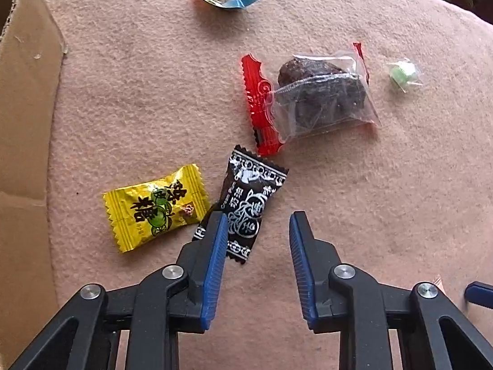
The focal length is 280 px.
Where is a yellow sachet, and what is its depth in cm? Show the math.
Position in the image: (156, 212)
Edge pixels: (149, 181), (166, 232)
Size in the image = sqrt((166 - 149)**2 + (232 - 181)**2) = 54 px
Actual size ~ 2.4 cm
Depth = focal length * actual size / size in the image = 280 * 2.4 / 54 = 12.4 cm
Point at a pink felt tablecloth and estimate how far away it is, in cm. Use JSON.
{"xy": [422, 164], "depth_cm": 16.7}
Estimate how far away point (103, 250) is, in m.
0.112
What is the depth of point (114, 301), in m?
0.066
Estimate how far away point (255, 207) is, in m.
0.126
